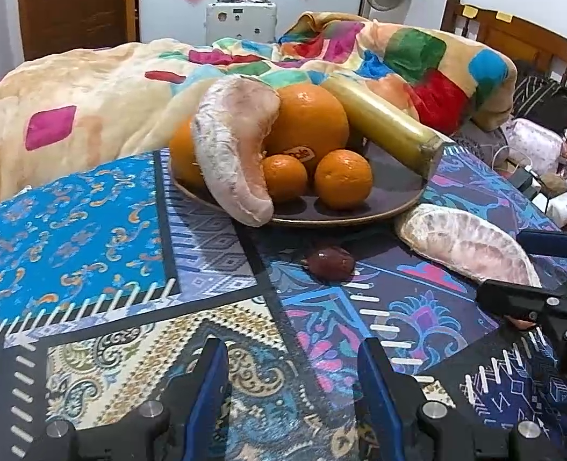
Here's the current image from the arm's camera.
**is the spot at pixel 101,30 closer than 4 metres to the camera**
yep

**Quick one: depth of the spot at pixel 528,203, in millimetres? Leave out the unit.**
252

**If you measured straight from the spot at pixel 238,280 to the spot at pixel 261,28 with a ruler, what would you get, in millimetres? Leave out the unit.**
1685

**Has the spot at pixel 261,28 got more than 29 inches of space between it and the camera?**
yep

